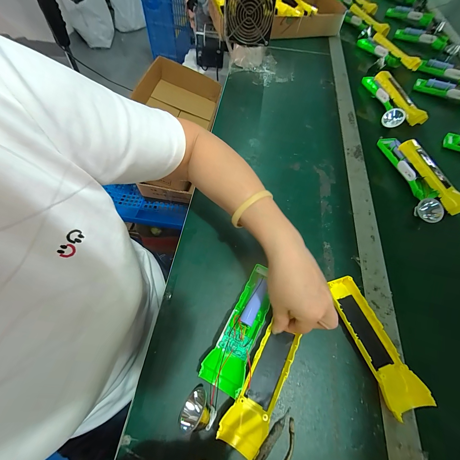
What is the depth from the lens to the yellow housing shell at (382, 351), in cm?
29.6
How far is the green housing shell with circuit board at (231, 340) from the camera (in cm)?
29.5
